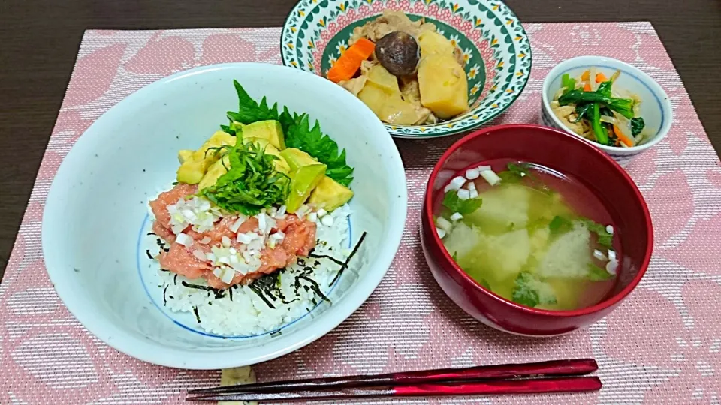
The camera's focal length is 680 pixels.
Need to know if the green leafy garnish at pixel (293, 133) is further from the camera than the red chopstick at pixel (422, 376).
yes
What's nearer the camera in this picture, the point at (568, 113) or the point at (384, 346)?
point at (384, 346)
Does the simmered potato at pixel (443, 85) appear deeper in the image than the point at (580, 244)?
yes
